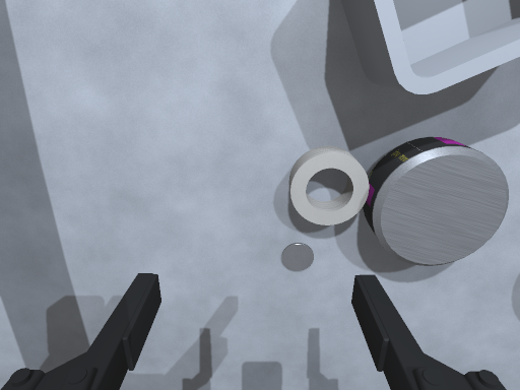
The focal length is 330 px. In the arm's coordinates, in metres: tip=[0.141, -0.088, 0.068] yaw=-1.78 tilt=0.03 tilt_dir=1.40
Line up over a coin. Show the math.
Coin: at (298, 256)
Spot straight below the gripper: (262, 188)
Gap right in the image ~ 0.029 m
Gap up in the image ~ -0.057 m
Image right, in the arm's axes = (cos(yaw), sin(yaw)) = (cos(-1.78), sin(-1.78)) = (-0.208, -0.978)
Image up, in the arm's axes = (-sin(yaw), cos(yaw)) = (0.978, -0.208)
Move = gap right * image right + gap up * image up = 0.029 * (-0.208, -0.978) + (-0.057) * (0.978, -0.208) = (-0.062, -0.017) m
Target = tip + move = (0.141, -0.088) + (-0.062, -0.017) = (0.079, -0.105) m
Distance to move = sqrt((-0.062)**2 + (-0.017)**2) = 0.064 m
Lined up already (within 0.02 m)? 0.064 >= 0.02, so no
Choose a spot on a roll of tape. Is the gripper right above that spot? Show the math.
Roll of tape: at (341, 202)
Spot straight below the gripper: (262, 188)
Gap right in the image ~ 0.056 m
Gap up in the image ~ -0.005 m
Image right, in the arm's axes = (cos(yaw), sin(yaw)) = (cos(-1.78), sin(-1.78)) = (-0.208, -0.978)
Image up, in the arm's axes = (-sin(yaw), cos(yaw)) = (0.978, -0.208)
Move = gap right * image right + gap up * image up = 0.056 * (-0.208, -0.978) + (-0.005) * (0.978, -0.208) = (-0.017, -0.054) m
Target = tip + move = (0.141, -0.088) + (-0.017, -0.054) = (0.124, -0.142) m
Distance to move = sqrt((-0.017)**2 + (-0.054)**2) = 0.057 m
Lined up (within 0.02 m)? 0.057 >= 0.02, so no
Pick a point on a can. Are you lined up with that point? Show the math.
Can: at (435, 200)
Spot straight below the gripper: (262, 188)
Gap right in the image ~ 0.109 m
Gap up in the image ~ 0.008 m, ignoring height (the point only appears below the landing spot because of the viewpoint)
Image right, in the arm's axes = (cos(yaw), sin(yaw)) = (cos(-1.78), sin(-1.78)) = (-0.208, -0.978)
Image up, in the arm's axes = (-sin(yaw), cos(yaw)) = (0.978, -0.208)
Move = gap right * image right + gap up * image up = 0.109 * (-0.208, -0.978) + 0.008 * (0.978, -0.208) = (-0.015, -0.108) m
Target = tip + move = (0.141, -0.088) + (-0.015, -0.108) = (0.126, -0.196) m
Distance to move = sqrt((-0.015)**2 + (-0.108)**2) = 0.109 m
Lined up (within 0.02 m)? 0.109 >= 0.02, so no
